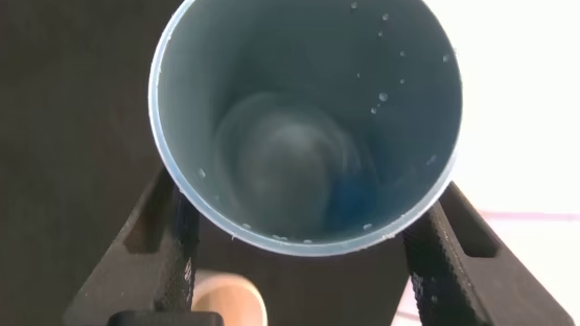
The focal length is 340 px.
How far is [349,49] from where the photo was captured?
0.366ft

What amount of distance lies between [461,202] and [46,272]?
313 millimetres

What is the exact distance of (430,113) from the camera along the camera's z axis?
9.4cm

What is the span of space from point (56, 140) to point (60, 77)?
0.177 ft

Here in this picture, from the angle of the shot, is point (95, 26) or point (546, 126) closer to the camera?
point (95, 26)

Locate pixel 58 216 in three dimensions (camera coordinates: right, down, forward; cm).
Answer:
(-19.7, 4.6, 27.6)

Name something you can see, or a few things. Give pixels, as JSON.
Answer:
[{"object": "teal cup", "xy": [307, 109]}]

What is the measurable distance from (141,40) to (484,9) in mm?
465

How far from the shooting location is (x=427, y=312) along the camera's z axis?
9.0 cm

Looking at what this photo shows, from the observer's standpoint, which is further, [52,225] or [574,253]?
[574,253]

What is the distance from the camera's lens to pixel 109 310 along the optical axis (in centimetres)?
6.4

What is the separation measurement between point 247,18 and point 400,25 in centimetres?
4.3

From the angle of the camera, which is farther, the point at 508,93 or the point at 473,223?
the point at 508,93

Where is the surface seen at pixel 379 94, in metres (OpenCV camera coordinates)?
(0.030, -0.023, 0.117)

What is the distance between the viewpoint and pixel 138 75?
12.75 inches

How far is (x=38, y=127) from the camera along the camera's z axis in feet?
0.891

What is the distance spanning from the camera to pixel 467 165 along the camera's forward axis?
1.747 feet

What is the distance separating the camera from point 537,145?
50.6 cm
